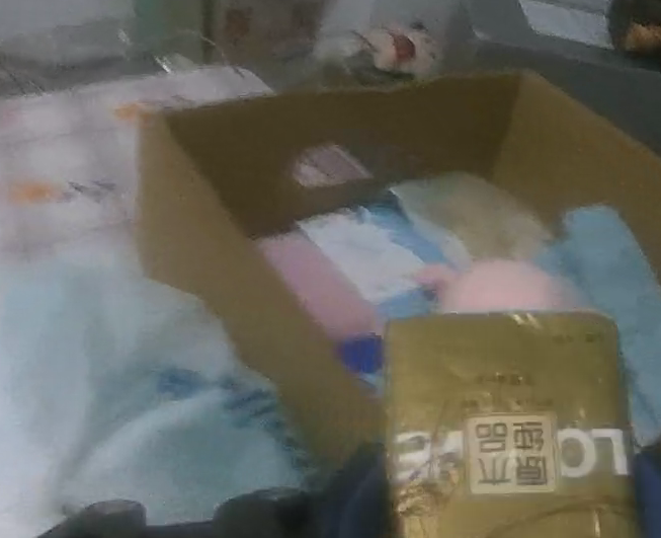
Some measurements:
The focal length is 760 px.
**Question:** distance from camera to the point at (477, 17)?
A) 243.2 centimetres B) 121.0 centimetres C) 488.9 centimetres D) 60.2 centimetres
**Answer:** B

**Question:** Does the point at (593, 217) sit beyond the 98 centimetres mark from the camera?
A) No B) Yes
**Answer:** A

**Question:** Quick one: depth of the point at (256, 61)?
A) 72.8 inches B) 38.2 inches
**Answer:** A

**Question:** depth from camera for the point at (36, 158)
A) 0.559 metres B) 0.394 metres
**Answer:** A

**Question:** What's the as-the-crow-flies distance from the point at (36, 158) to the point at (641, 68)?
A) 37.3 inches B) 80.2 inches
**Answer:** A

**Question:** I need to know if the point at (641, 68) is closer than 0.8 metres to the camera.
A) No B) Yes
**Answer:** A

